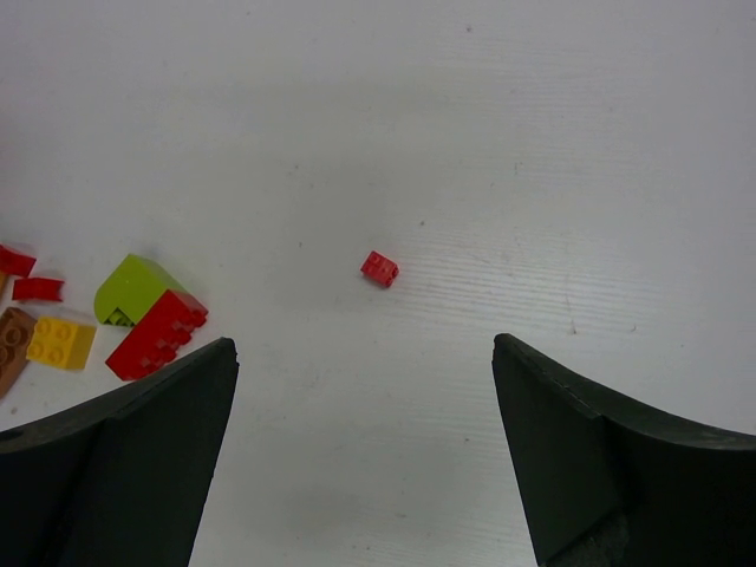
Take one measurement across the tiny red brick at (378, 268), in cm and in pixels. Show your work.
Real size ≈ 2.2 cm
Opposite edges: (366, 261), (395, 278)
Apparent size = √((395 − 366)² + (278 − 261)²) = 34 px
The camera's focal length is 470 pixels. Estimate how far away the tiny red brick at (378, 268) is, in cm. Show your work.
Distance = focal length × real size / apparent size = 470 × 2.2 / 34 = 30.4 cm
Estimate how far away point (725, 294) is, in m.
0.297
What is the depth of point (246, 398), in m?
0.318
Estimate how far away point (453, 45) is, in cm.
34.4
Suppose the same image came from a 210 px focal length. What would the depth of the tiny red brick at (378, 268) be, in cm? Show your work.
Distance = focal length × real size / apparent size = 210 × 2.2 / 34 = 13.6 cm
